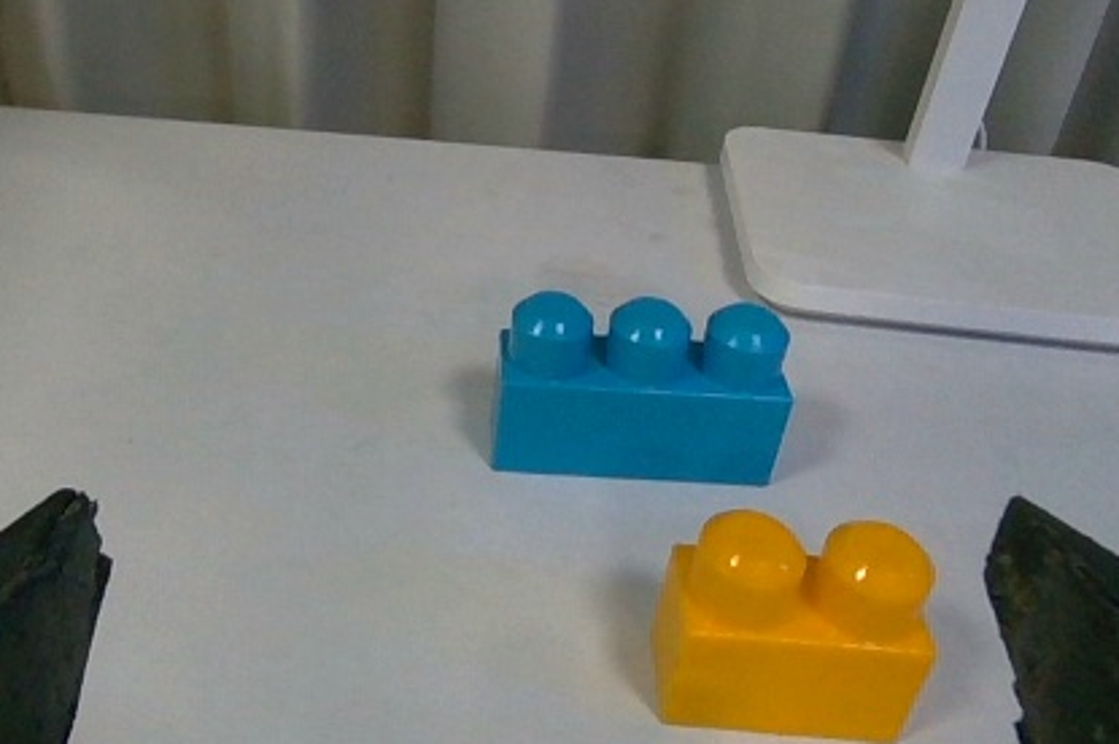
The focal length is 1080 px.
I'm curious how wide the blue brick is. 0.063 m
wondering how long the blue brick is 0.097 m
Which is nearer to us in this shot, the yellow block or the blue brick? the yellow block
